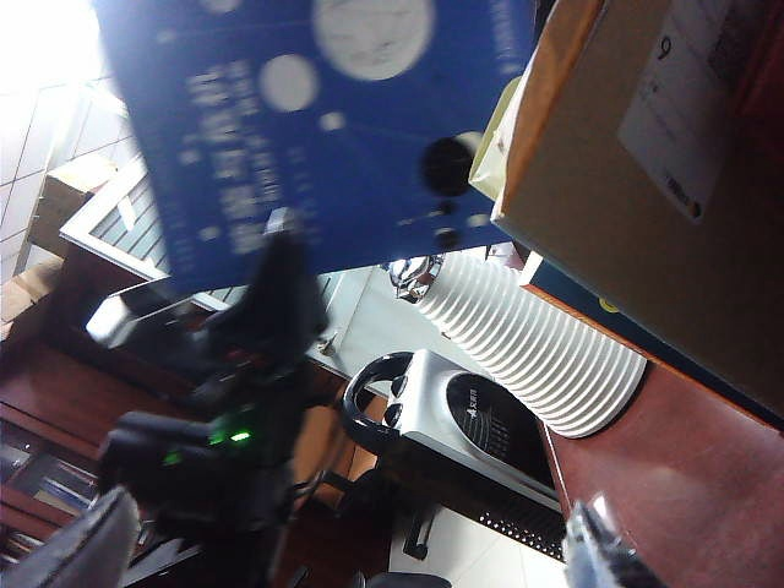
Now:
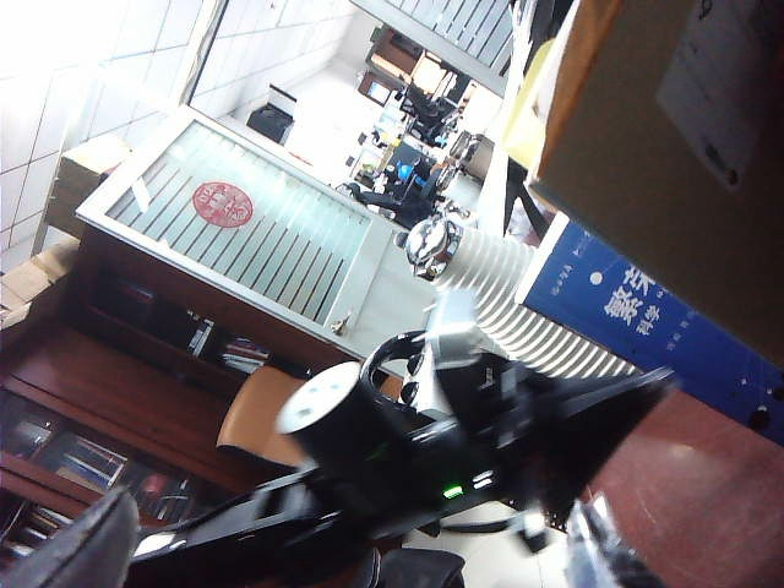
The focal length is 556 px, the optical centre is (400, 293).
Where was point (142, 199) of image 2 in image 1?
[128, 217]
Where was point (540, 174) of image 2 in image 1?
[504, 210]
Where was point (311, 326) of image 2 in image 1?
hidden
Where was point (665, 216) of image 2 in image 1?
[630, 248]
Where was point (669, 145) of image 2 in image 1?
[632, 180]
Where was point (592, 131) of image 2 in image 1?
[555, 168]
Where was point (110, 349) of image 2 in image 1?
[92, 370]
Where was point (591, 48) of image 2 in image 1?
[552, 89]
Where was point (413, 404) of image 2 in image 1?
[396, 427]
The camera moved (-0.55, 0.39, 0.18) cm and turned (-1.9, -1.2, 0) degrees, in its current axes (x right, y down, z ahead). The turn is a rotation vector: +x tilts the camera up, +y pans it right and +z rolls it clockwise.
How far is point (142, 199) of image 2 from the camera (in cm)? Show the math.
In image 1: (128, 217)
Lens distortion: small
Corrected for the turn = (128, 217) rotated by (1.9, 1.2, 0) degrees = (141, 199)
Disparity in x = 141 − 142 = -1 px, too small to triangulate
Depth by eye ≈ 224.1 cm
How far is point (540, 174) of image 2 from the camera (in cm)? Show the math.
In image 1: (504, 210)
Lens distortion: small
Corrected for the turn = (504, 210) rotated by (1.9, 1.2, 0) degrees = (517, 191)
Disparity in x = 517 − 540 = -23 px
Pixels from centre = 517 − 400 = 117 px
Depth = (focal length × move right − pixels from centre × move ahead) / disparity = (556 × (-0.55) − 117 × 0.18) / (-23) = (-305.8 − 21.06) / (-23) = -326.86 / (-23) = 14.2 cm
